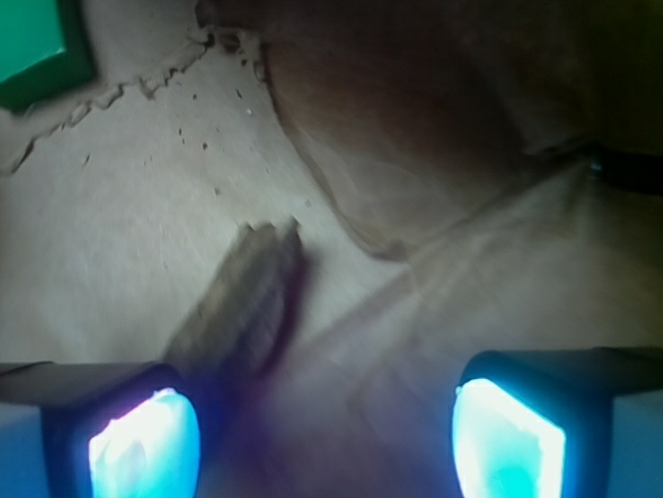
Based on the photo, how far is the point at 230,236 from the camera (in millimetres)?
102

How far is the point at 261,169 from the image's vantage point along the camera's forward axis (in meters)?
0.106

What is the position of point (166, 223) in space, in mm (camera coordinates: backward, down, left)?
(-100, -7, 46)

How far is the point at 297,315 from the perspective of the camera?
10.0 centimetres

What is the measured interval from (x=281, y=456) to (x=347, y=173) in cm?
8.0

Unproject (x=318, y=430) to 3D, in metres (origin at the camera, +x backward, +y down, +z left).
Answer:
(-0.094, 0.048, 0.003)

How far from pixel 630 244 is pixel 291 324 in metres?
0.111

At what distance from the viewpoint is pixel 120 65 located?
0.105 metres

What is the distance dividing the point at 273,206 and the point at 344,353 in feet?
0.150

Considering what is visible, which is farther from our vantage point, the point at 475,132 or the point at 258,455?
the point at 475,132

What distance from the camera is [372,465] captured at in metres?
0.094

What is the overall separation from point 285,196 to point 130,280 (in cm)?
4.9

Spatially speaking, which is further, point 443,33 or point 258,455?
point 443,33

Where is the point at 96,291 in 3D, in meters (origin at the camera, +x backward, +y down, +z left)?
(-0.095, 0.012, 0.065)

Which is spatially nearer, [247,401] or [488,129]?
[247,401]

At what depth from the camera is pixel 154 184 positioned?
0.102m

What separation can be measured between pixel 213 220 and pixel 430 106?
2.96 inches

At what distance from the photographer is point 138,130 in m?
0.103

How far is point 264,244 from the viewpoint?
101mm

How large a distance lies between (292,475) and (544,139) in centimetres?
12.6

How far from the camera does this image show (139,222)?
3.91 inches
